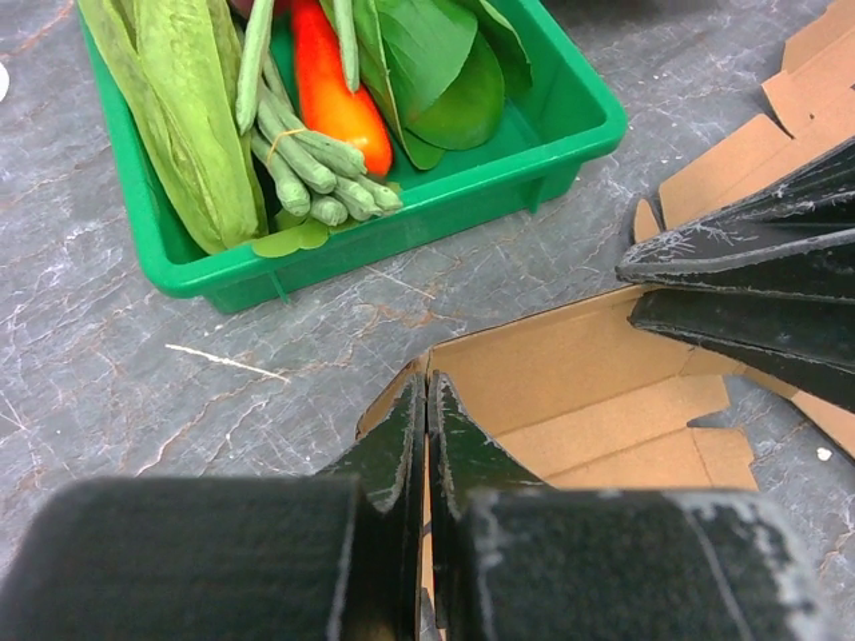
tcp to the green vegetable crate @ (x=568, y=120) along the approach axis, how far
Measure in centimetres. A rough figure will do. Approximately 20 cm
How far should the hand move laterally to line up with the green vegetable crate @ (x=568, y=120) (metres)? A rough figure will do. Right: 0.08 m
